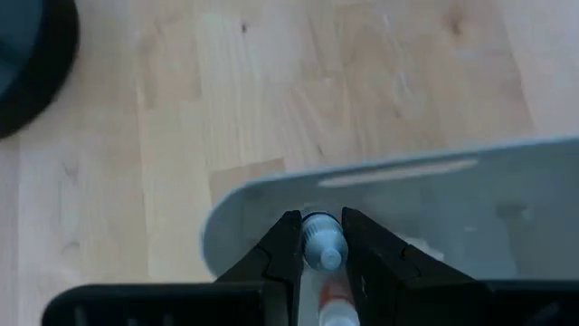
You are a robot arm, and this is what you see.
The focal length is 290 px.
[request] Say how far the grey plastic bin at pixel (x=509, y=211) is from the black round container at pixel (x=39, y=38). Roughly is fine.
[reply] 296 millimeters
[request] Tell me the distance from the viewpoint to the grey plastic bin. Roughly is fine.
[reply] 147 millimeters
